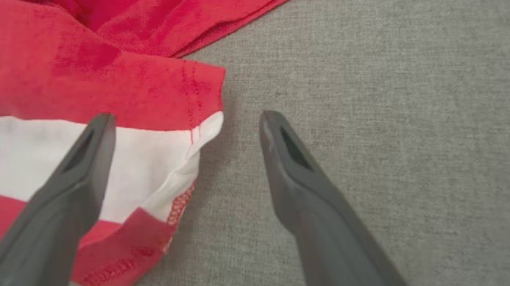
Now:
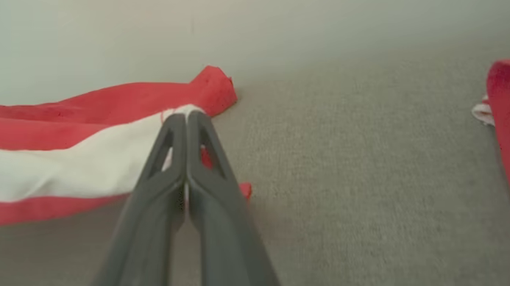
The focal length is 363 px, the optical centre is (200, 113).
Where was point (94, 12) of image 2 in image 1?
out of view
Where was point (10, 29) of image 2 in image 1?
out of view
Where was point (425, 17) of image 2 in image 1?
out of view
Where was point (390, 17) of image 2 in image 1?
out of view
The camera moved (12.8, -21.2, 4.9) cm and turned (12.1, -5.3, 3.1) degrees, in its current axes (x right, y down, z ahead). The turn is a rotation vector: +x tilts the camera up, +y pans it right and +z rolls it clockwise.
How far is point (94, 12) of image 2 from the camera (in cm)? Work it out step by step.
Match in image 1: out of view, so can't triangulate
Depth by eye ≈ 48.7 cm
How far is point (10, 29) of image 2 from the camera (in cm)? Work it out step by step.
Match in image 1: out of view, so can't triangulate
Depth by eye ≈ 54.4 cm
